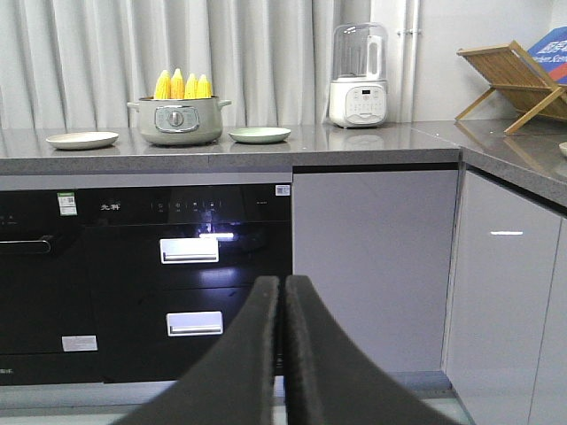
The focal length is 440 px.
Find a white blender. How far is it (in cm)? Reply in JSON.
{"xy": [359, 79], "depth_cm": 158.2}
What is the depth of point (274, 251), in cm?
126.8
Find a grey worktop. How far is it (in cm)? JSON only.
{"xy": [354, 136], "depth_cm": 141.7}
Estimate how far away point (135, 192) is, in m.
1.20
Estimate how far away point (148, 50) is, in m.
1.70
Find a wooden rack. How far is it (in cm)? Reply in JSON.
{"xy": [513, 81], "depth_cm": 149.6}
